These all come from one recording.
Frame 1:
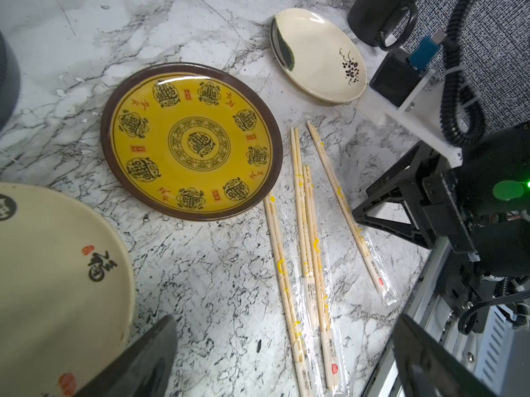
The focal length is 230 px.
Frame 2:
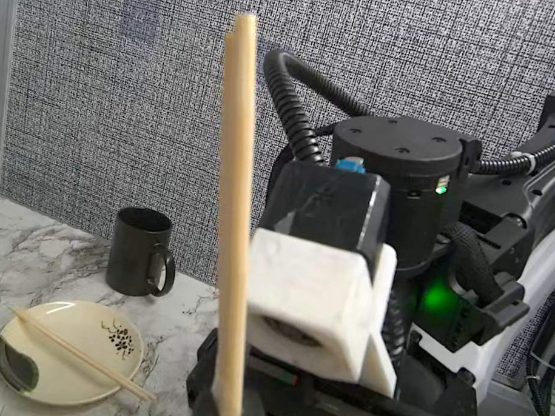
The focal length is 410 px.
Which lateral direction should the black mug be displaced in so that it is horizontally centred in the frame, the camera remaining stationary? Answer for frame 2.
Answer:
Right
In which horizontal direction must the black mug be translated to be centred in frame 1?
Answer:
Left
